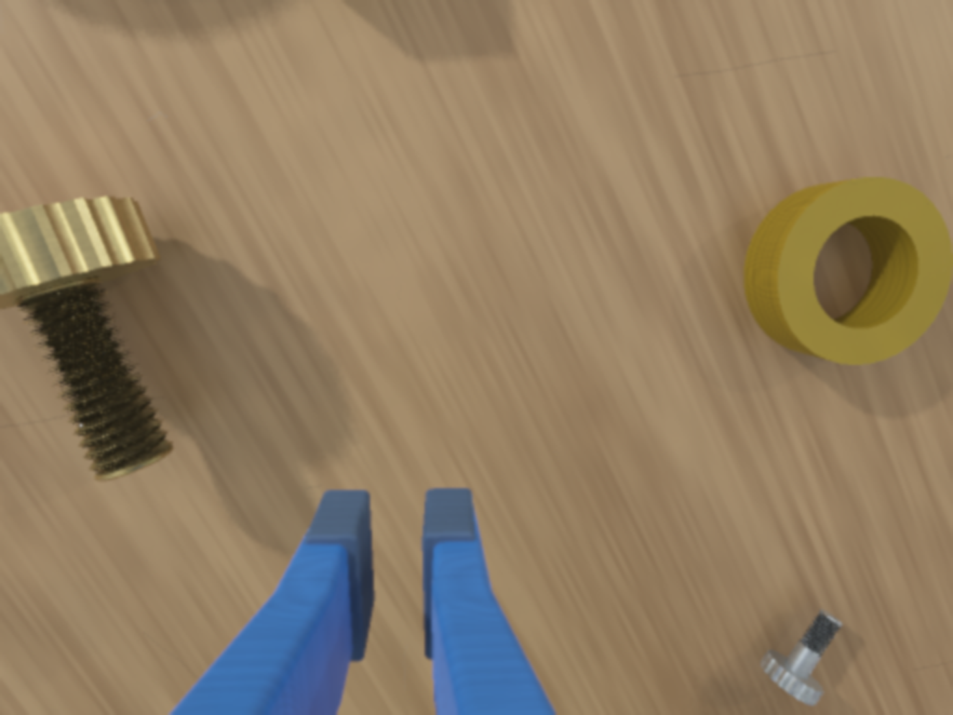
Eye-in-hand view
Operator: How much do the fingers need to go left or right to get in line with the bolt at (803,660) (cm)?
Robot: 12.3 cm to the right.
Operator: How close are the fingertips to the bolt at (79,324), distance-wise (cm)?
Robot: 9.8 cm.
Operator: How far left or right should I steer the arm to line up with the surface at (190,518) (cm)?
Robot: 6.9 cm to the left.
Operator: my fingertips and the roll of tape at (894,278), less than 10 cm apart?
Robot: No.
Operator: I'm trying to aim at the surface at (229,49) — tell me the sideways and up/down shift. Use cm.
Robot: 4.9 cm to the left, 9.9 cm up.
